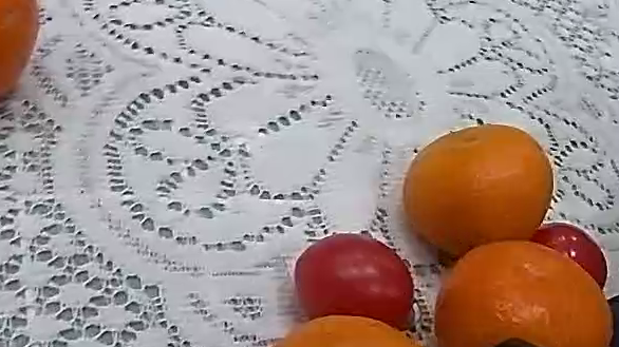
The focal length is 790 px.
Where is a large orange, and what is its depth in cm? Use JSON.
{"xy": [504, 292], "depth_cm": 18.9}
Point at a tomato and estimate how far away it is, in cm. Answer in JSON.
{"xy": [345, 273], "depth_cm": 19.6}
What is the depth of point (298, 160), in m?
0.242
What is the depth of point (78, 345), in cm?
17.4
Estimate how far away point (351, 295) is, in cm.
19.4
